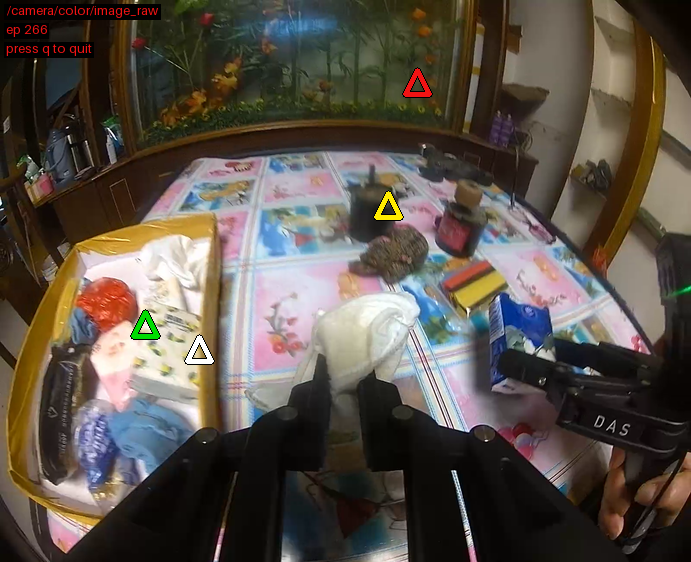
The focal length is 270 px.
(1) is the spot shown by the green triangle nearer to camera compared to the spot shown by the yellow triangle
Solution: yes
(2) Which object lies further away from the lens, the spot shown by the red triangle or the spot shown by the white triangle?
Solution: the spot shown by the red triangle
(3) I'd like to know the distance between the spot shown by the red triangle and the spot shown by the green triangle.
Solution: 63.7 inches
